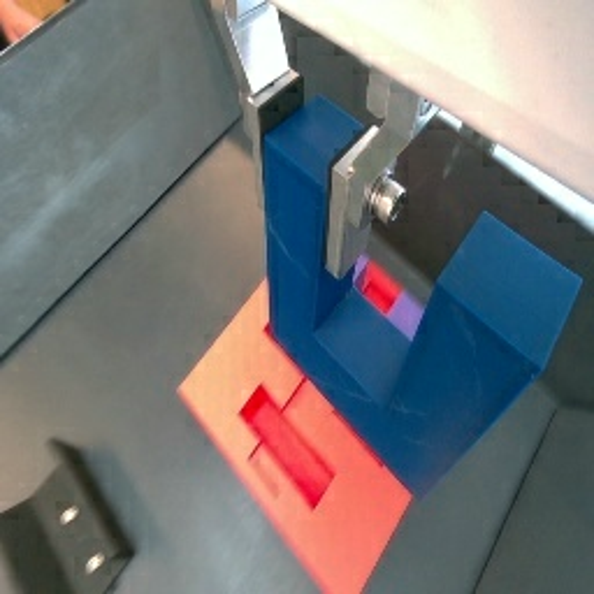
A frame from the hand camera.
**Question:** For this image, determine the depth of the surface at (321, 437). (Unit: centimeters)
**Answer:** The camera is 36.3 centimeters from the surface at (321, 437).

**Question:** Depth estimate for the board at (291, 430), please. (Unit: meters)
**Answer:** Around 0.403 meters.

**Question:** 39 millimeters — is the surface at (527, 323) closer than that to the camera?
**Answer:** no

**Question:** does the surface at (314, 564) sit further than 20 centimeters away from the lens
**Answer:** yes

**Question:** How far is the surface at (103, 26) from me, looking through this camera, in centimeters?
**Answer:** Roughly 48.9 centimeters from the viewpoint.

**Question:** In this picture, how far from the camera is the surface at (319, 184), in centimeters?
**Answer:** It's roughly 11.5 centimeters from the lens.

